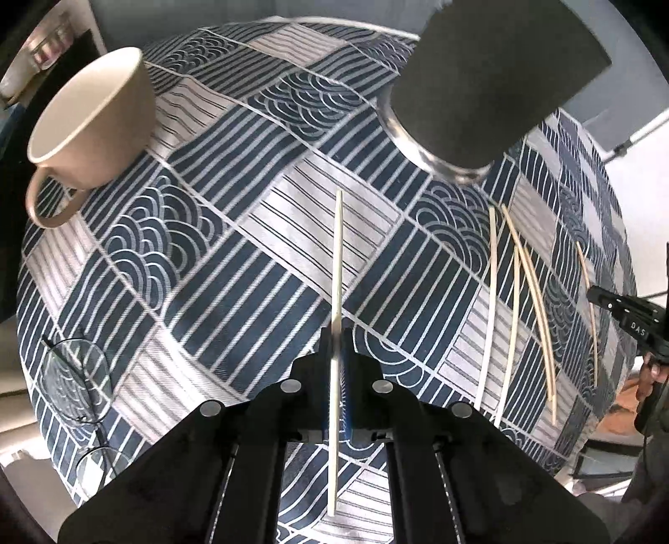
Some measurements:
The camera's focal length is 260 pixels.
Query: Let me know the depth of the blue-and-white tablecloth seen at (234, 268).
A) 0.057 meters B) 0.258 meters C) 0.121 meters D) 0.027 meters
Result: C
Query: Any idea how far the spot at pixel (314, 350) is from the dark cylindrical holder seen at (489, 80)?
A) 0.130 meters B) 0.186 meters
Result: B
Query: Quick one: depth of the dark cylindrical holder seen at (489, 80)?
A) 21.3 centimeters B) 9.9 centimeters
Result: B
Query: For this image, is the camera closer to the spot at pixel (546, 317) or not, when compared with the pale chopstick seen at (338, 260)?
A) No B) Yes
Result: A
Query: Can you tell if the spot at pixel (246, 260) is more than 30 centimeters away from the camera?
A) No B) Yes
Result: A
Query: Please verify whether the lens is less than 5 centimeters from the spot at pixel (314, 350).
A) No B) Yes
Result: A
